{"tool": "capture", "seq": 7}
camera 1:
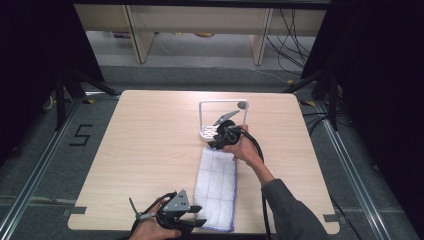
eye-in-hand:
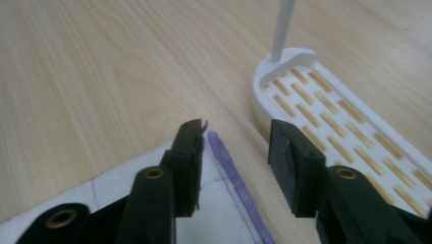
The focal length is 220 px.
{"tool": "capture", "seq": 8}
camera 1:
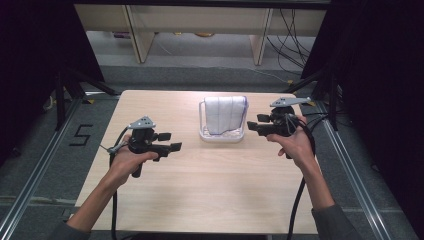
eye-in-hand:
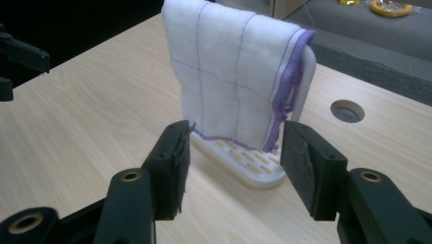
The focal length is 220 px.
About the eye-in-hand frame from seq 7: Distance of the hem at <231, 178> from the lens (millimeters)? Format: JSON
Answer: {"estimate_mm": 156}
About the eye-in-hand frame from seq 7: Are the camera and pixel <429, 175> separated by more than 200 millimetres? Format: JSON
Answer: {"estimate": false}
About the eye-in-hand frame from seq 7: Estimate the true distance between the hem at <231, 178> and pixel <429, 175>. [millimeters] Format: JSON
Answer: {"estimate_mm": 123}
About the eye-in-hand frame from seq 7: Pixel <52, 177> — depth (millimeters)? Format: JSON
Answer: {"estimate_mm": 166}
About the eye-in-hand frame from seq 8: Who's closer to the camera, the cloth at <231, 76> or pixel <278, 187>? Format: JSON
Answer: {"estimate": "cloth at <231, 76>"}
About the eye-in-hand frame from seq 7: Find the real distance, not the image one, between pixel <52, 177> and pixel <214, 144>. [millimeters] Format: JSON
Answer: {"estimate_mm": 125}
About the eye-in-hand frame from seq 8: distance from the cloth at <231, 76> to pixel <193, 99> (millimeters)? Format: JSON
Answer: {"estimate_mm": 69}
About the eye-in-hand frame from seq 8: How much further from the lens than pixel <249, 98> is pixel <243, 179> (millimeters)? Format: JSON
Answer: {"estimate_mm": 89}
